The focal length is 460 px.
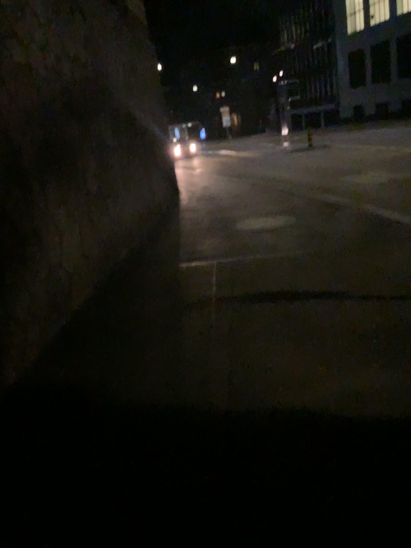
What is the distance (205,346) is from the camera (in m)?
3.27

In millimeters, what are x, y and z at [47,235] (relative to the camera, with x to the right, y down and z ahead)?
(-1356, -280, 3959)

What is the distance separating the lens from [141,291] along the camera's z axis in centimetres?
455

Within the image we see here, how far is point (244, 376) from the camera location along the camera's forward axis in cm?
283

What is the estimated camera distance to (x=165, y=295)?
4383 millimetres

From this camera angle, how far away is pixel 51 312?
3.84 meters

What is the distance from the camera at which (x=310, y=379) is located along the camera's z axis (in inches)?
107

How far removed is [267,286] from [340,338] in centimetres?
129

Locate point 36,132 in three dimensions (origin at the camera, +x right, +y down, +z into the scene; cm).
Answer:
(-147, -119, 403)

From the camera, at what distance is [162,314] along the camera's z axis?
3.94 m

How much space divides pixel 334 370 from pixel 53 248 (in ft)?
8.58

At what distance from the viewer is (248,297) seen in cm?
417

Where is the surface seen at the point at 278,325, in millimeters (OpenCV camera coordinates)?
(563, 438, 3508)

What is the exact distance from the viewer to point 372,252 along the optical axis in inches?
185
